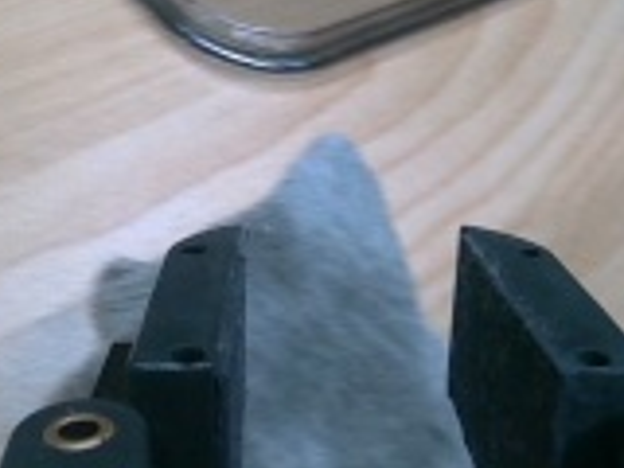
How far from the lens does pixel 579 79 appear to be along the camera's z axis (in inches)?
9.75

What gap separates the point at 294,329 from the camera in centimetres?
13.0

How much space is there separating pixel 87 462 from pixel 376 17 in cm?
18.4

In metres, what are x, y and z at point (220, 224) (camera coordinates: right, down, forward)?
(-0.019, -0.002, 0.172)

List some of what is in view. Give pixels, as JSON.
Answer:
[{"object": "small grey sock", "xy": [360, 446]}]

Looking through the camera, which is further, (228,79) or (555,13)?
(555,13)

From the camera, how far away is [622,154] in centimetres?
23.2

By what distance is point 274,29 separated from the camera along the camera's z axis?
0.212 meters

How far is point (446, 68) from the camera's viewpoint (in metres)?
0.229

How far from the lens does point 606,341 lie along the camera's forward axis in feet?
0.247

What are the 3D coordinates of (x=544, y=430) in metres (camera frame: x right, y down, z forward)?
(0.020, 0.017, 0.074)

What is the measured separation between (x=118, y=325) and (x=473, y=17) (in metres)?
0.151

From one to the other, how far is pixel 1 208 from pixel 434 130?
0.349 ft

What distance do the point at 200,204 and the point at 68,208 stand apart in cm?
2.7

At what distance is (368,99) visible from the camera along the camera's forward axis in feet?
0.693

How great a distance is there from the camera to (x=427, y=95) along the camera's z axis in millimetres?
219

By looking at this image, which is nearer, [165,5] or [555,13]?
[165,5]
